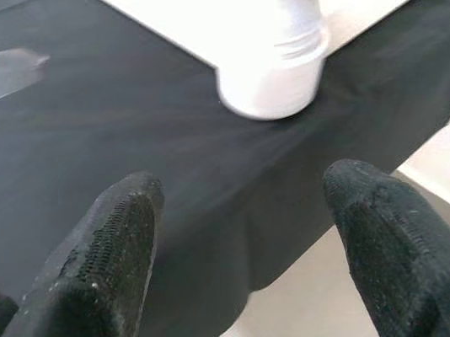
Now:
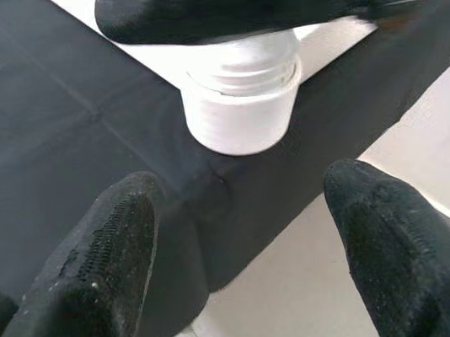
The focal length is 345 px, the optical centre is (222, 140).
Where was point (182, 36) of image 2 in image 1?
moved
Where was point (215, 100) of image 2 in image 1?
[255, 65]
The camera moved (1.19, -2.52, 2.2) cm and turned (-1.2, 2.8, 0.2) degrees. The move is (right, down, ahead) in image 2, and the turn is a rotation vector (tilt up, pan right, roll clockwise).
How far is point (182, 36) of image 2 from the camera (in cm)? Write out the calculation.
Match in image 1: it moved, so can't triangulate
Estimated depth ≈ 8.0 cm
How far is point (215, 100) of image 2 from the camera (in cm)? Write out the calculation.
Match in image 1: (255, 65)
Lens distortion: small
Corrected for the turn = (255, 65) rotated by (1.2, -2.8, -0.2) degrees = (238, 58)
Shift in y = 58 − 100 = -42 px
Pixels from centre = 58 − 140 = -82 px
Depth = (focal length × move down − pixels from centre × move ahead) ÷ shift = (345 × (-2.52) − (-82) × 2.2) ÷ (-42) = (-869.4 − (-180.4)) ÷ (-42) = -689 ÷ (-42) = 16.4 cm
